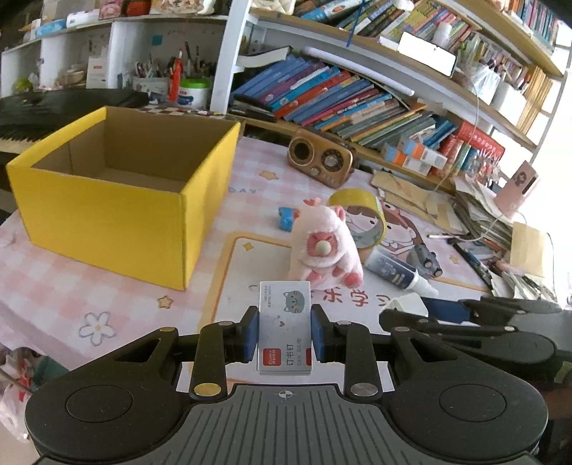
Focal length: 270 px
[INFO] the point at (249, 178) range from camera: 18.2 in
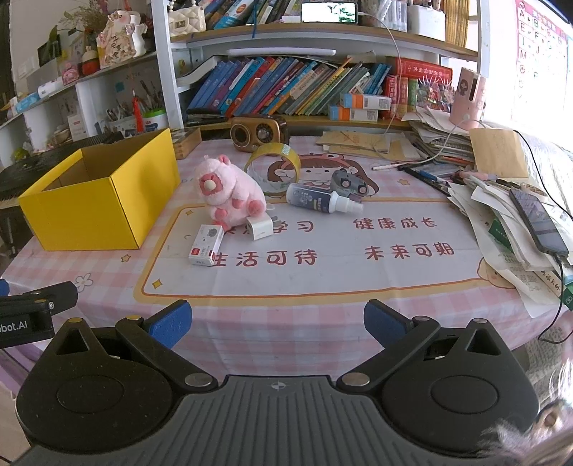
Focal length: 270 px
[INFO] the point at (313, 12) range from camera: 20.4 in
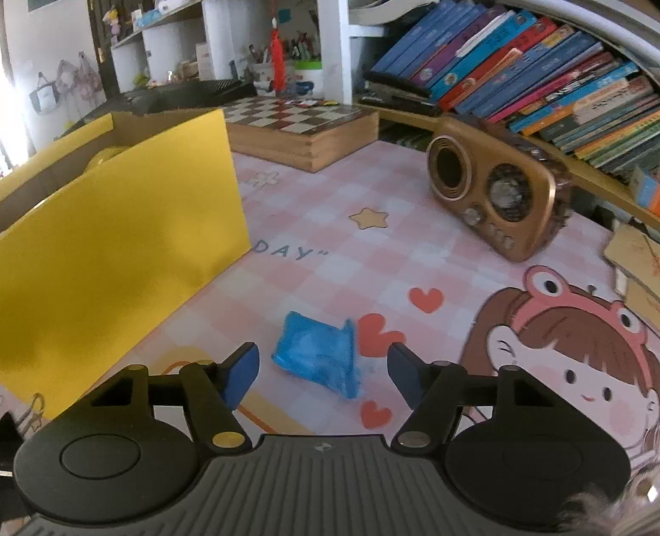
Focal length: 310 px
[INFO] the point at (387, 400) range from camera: 6.2 in
